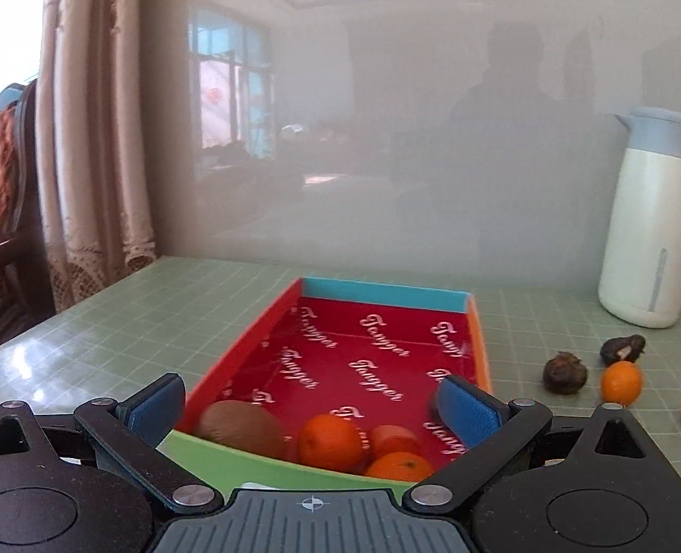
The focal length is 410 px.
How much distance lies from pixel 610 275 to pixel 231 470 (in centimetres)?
46.2

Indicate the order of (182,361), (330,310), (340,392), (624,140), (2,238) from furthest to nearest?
(2,238)
(624,140)
(330,310)
(182,361)
(340,392)

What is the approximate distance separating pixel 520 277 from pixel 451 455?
366mm

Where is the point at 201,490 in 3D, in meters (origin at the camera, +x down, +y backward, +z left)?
(0.037, -0.060, 0.023)

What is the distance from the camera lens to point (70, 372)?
11.64 inches

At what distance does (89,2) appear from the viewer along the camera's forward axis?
0.453 m

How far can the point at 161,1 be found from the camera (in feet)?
1.782

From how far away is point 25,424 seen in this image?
2.64 inches

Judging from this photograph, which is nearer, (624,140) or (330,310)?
(330,310)

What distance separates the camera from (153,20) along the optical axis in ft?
1.830

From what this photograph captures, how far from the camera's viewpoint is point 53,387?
0.887ft

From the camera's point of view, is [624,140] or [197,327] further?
[624,140]

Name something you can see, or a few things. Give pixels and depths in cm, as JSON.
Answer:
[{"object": "white thermos jug", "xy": [653, 221], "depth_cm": 35.1}, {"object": "kiwi", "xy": [241, 428], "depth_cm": 19.0}, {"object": "red-lined box", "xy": [387, 294], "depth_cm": 36.5}]

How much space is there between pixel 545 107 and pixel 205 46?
51.7 centimetres

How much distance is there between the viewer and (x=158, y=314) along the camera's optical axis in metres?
0.421

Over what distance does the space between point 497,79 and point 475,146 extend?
0.098m

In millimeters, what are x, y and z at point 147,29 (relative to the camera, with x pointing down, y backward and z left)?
(-446, -565, 335)

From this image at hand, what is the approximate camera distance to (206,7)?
1.739 ft
